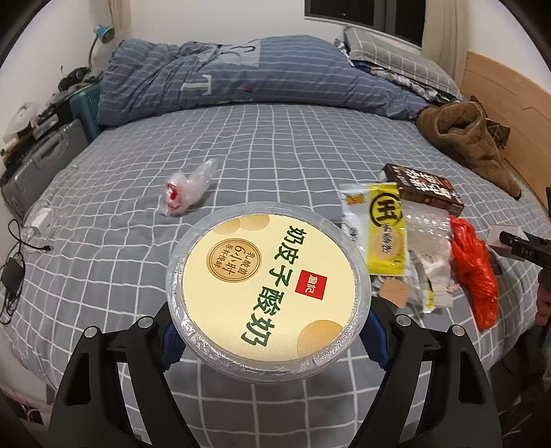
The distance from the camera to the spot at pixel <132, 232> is 11 in.
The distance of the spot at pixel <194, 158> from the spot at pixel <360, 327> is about 18 in.
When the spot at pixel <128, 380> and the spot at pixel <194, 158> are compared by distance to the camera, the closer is the spot at pixel <128, 380>.
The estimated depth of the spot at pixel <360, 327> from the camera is 3 in.
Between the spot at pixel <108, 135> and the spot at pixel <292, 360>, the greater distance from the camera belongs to the spot at pixel <108, 135>.
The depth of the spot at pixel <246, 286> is 3 in.
